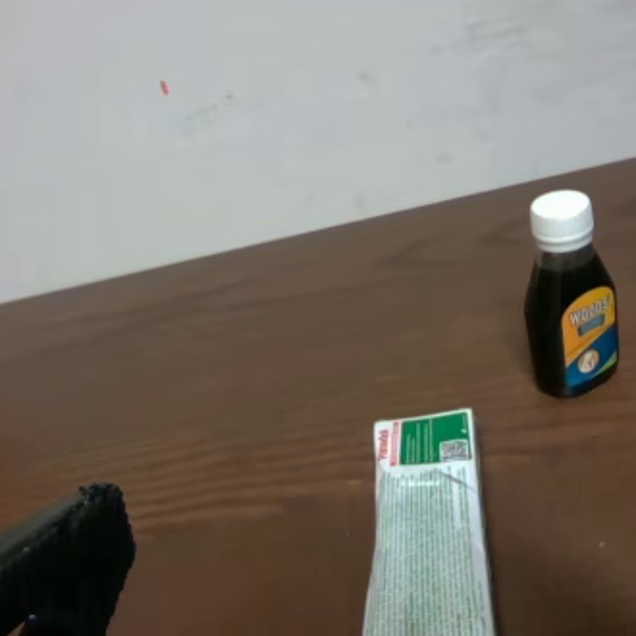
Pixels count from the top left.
If you had to point to where the small dark bottle at pixel [571, 291] is, would you point right or left of centre?
A. left
B. right
B

Choose true or false: in the wrist camera view, the gripper is to the left of the small dark bottle at pixel [571, 291].
A. false
B. true
B

